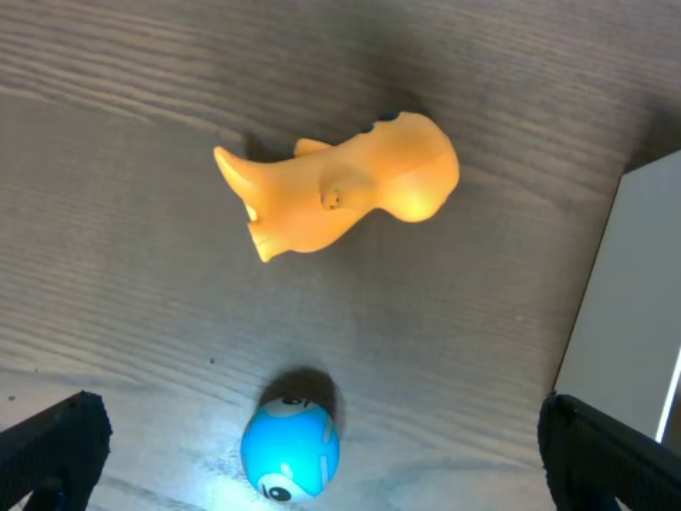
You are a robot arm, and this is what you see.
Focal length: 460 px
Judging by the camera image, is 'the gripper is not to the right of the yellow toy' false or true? true
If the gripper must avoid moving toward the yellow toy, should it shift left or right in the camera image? left
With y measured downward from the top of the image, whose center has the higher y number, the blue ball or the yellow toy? the blue ball
